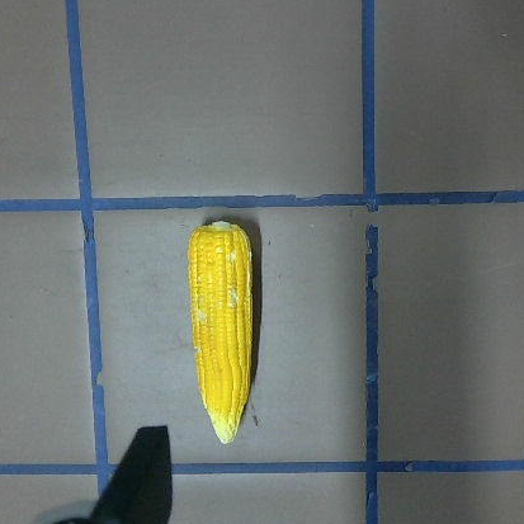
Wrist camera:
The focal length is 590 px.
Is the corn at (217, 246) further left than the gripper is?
Yes.
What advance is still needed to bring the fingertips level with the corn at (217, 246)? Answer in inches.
11 in.
